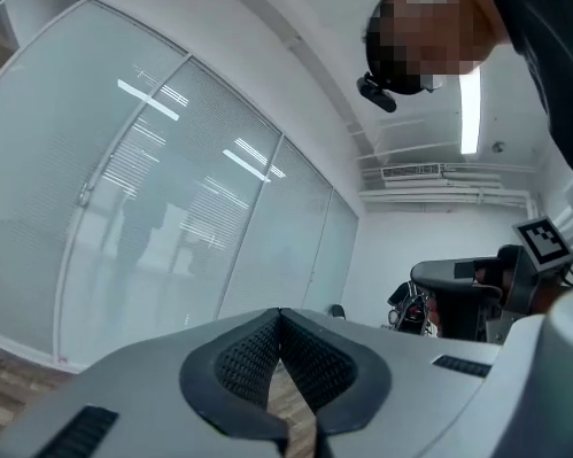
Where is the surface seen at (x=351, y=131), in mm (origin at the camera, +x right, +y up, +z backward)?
(1132, 1666, -2649)

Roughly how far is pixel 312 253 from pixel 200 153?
1558 millimetres

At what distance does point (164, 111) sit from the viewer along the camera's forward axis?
808mm

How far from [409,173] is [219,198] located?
9.004 ft

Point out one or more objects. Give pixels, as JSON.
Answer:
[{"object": "glass partition", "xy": [140, 198]}]

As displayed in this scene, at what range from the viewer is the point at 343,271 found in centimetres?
273.3

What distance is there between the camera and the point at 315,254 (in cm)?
206.6

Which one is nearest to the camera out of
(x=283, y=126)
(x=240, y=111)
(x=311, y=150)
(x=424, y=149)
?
(x=240, y=111)

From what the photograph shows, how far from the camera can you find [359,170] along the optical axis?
3.059 meters

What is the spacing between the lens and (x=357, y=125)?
2488 millimetres

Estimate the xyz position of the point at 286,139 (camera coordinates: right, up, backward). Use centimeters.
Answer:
(0.5, 88.9, -160.2)

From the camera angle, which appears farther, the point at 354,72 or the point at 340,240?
the point at 340,240

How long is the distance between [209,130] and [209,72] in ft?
1.616

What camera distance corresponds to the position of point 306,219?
1.891 m

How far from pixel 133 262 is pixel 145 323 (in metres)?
0.402

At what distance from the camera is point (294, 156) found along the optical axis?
66.96 inches

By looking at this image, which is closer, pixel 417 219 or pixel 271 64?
pixel 271 64

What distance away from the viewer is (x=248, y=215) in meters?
1.351
